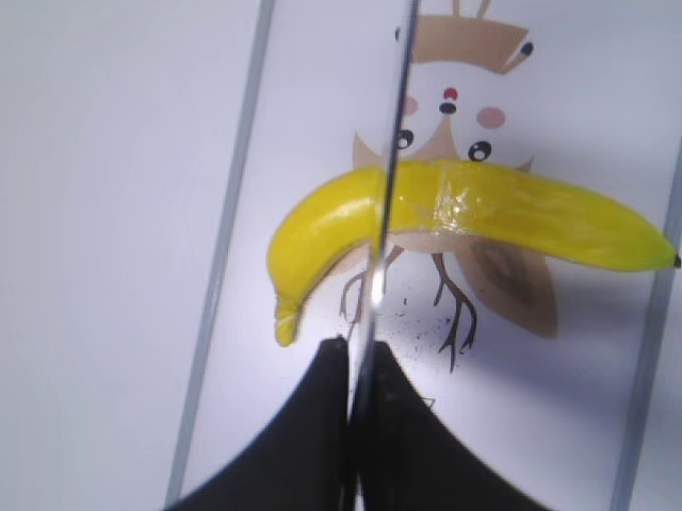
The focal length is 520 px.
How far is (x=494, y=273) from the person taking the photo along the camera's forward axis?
0.828 feet

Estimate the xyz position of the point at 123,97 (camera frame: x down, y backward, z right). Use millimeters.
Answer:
(-84, -308, -129)

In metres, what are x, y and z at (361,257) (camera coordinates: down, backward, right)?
(0.009, -0.267, 0.009)

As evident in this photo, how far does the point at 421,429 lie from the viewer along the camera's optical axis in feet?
0.26

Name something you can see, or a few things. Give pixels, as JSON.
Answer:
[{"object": "knife", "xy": [386, 192]}]

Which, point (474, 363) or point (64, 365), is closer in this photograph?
point (474, 363)

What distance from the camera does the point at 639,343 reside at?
0.24 meters

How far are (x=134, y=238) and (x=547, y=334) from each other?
0.23 metres

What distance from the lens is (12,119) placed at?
327mm

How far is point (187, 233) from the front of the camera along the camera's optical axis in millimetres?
298

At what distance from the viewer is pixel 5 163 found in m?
0.33

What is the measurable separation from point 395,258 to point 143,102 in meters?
0.17

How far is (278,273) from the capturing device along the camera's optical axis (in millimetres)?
255

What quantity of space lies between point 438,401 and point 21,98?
0.998 feet

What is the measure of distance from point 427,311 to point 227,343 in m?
0.11

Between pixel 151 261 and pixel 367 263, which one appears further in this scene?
pixel 151 261

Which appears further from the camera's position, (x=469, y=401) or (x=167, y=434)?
(x=167, y=434)

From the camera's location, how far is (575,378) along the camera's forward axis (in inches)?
9.62
